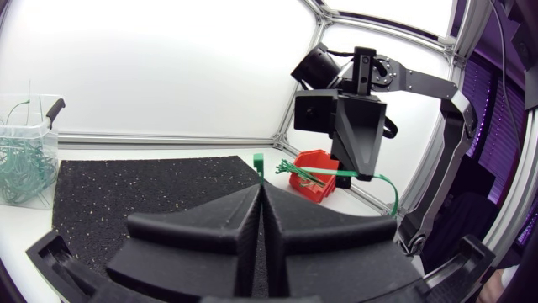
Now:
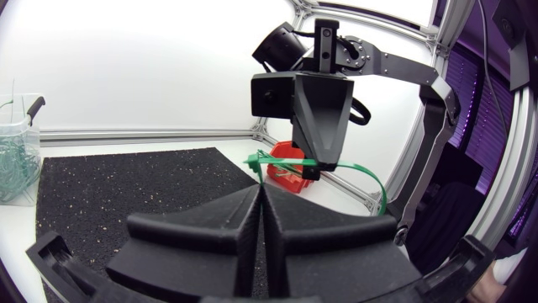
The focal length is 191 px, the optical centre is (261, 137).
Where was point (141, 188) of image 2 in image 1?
[166, 195]
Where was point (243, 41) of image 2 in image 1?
[266, 48]
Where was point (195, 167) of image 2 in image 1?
[219, 176]
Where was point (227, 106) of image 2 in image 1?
[249, 114]
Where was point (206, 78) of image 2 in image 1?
[229, 86]
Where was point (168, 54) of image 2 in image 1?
[192, 61]
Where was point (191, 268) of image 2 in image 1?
on the gripper
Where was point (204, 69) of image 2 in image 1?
[228, 77]
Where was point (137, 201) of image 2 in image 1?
[162, 209]
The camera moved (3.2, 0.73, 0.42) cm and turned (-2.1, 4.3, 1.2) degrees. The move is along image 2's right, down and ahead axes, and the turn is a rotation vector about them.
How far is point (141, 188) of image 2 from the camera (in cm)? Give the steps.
Same point in image 1: (166, 195)
Lens distortion: too large to triangulate
Depth by eye ≈ 35.6 cm
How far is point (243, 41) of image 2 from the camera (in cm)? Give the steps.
Same point in image 1: (266, 48)
Lens distortion: too large to triangulate
Depth by eye ≈ 72.5 cm
